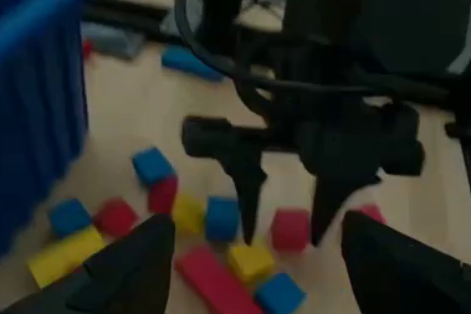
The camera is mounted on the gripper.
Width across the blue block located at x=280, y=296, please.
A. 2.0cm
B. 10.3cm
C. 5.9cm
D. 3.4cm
D
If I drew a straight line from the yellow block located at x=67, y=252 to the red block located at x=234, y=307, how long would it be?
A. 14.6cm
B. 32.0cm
A
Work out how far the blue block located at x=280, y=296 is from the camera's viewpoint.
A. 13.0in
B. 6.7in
A
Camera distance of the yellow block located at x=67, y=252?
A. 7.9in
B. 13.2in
B
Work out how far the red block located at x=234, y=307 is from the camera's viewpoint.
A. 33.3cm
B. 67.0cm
A
